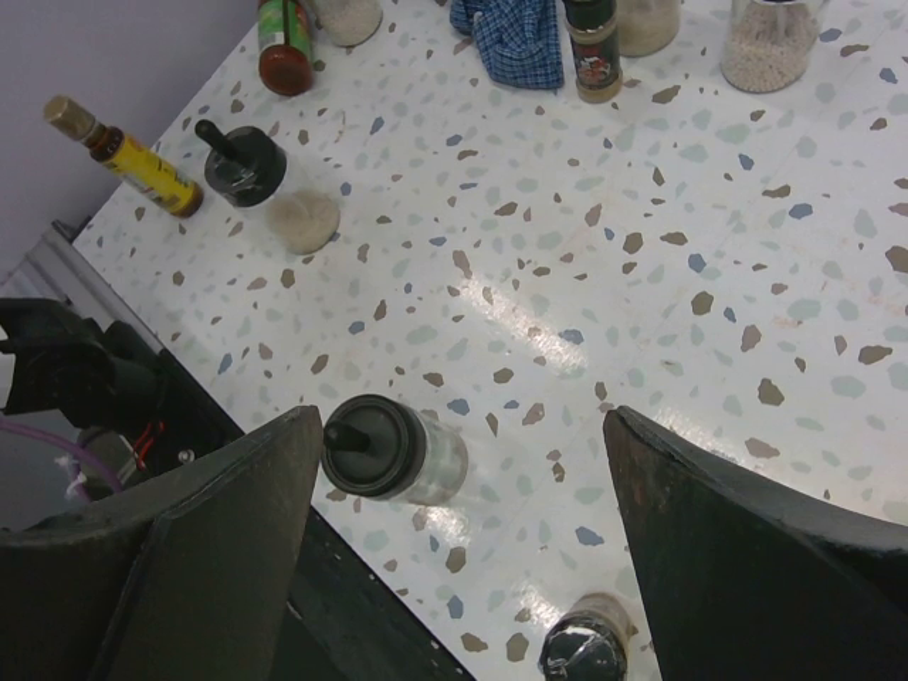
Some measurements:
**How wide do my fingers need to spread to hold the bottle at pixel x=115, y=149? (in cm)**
3 cm.

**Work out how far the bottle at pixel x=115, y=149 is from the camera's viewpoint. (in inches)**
20 in.

